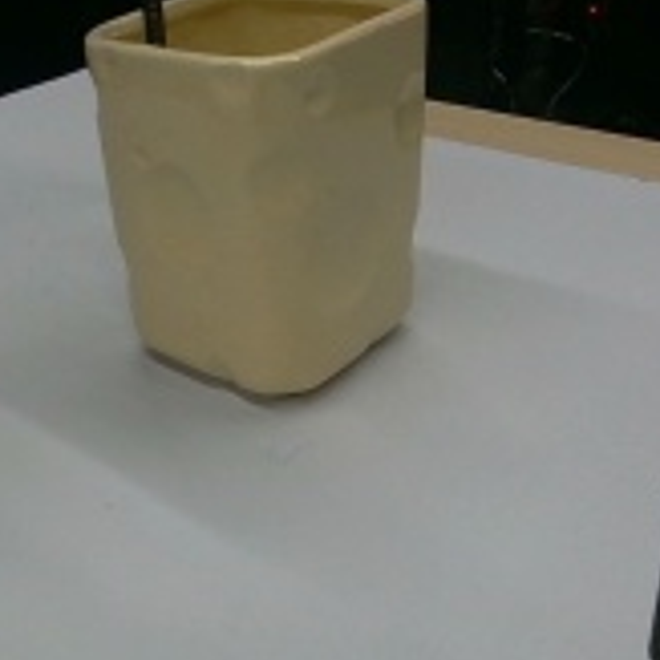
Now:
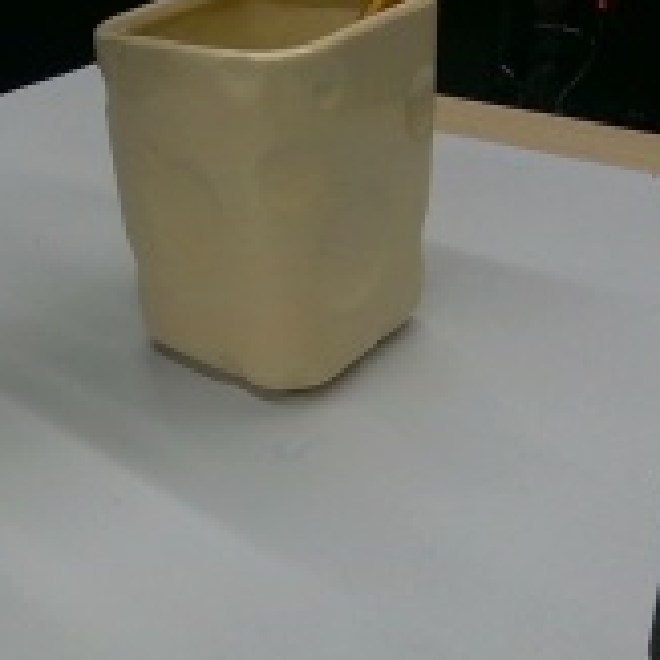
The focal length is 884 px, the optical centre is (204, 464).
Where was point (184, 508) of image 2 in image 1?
[174, 514]
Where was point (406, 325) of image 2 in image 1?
[397, 330]
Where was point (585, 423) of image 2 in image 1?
[575, 429]
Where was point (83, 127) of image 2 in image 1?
[71, 133]
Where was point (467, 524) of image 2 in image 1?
[458, 530]
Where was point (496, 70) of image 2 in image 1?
[488, 75]
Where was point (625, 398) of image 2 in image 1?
[616, 404]
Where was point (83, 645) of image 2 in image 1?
[72, 653]
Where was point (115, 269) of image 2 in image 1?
[106, 274]
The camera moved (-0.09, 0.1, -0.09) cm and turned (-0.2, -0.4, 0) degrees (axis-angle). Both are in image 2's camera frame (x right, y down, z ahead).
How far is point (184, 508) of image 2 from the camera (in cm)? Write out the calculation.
In image 1: (174, 514)
Lens distortion: small
With the camera's turn undone = (174, 514) rotated by (0.2, 0.4, 0) degrees = (180, 511)
Disparity in x = 180 - 184 = -4 px, too small to triangulate
Estimated depth: about 25.4 cm
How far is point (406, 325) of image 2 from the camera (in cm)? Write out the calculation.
In image 1: (397, 330)
Lens distortion: small
With the camera's turn undone = (397, 330) rotated by (0.2, 0.4, 0) degrees = (404, 327)
Disparity in x = 404 - 406 = -2 px, too small to triangulate
Estimated depth: about 31.8 cm
